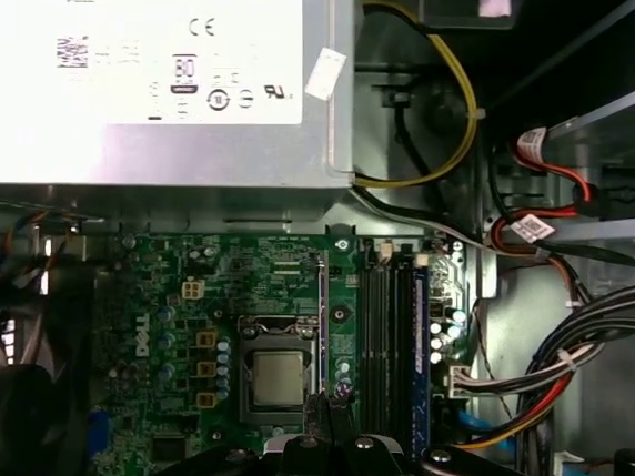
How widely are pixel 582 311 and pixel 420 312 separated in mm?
82

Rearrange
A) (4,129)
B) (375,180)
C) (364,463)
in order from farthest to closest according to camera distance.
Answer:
(375,180)
(4,129)
(364,463)

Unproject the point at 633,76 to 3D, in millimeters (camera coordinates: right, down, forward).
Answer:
(120, -62, 171)

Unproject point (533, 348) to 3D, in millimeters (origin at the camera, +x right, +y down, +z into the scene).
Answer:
(145, 75, 299)

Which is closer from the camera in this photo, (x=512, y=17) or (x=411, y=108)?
(x=512, y=17)

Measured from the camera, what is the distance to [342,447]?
4.12 inches

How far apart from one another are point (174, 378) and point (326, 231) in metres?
0.132

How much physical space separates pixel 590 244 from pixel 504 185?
73mm

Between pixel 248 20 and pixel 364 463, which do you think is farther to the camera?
pixel 248 20

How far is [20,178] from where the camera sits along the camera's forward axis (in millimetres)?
128

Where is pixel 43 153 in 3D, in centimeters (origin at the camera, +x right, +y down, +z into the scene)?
(-8.2, -2.5, 12.8)

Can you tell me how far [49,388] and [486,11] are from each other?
0.221 meters

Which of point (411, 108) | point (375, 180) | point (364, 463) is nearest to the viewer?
point (364, 463)

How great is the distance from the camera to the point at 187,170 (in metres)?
0.131

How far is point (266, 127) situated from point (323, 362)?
0.176m

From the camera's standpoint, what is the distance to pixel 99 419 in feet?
0.844

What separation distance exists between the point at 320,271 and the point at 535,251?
0.127 metres

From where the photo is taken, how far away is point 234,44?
133 mm

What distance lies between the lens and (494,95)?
291 millimetres

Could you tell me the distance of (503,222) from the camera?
25.2cm

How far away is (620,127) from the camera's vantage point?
202 mm

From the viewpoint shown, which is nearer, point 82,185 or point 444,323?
point 82,185

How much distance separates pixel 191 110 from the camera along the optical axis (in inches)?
5.18
